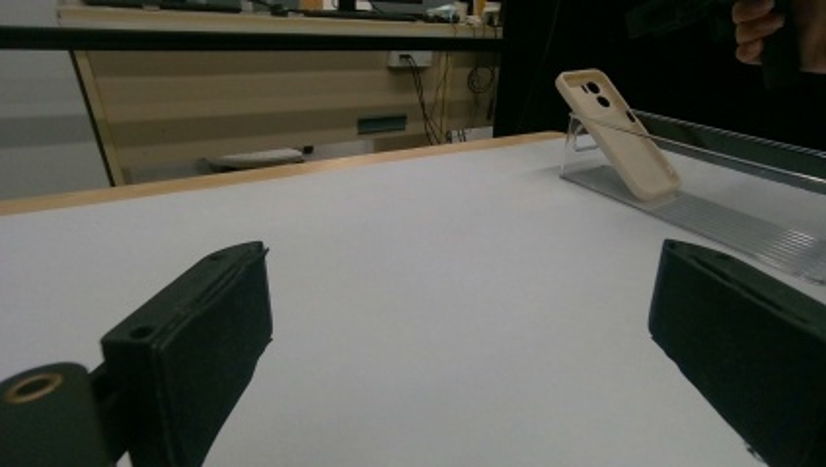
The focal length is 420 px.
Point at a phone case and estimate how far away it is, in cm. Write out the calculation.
Position in the image: (593, 96)
Edges: (575, 73), (663, 195)
Apparent span = √((663 - 575)² + (195 - 73)²) = 150 px
Actual span ≈ 17.1 cm
Distance from the camera = focal length · actual span / apparent span = 420 · 17.1 / 150 = 47.9 cm
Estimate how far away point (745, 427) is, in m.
0.074
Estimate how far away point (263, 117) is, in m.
1.422
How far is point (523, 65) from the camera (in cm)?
145.8
